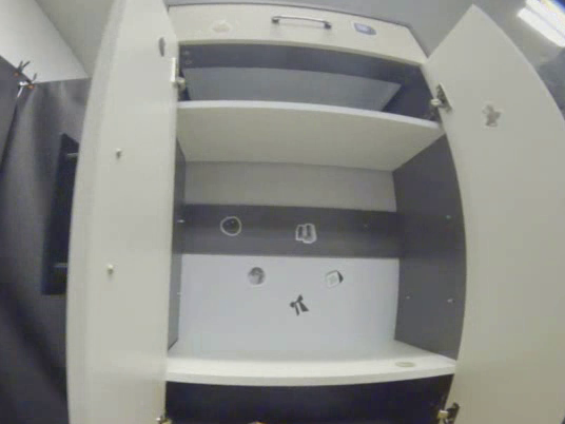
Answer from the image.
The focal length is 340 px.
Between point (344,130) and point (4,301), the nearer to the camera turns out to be point (344,130).
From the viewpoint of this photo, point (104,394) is 18.5 cm away.
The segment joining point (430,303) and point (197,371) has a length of 46.7 cm.
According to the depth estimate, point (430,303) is 61.1 cm from the camera.
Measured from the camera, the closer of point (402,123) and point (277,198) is point (402,123).
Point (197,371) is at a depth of 41.2 cm.
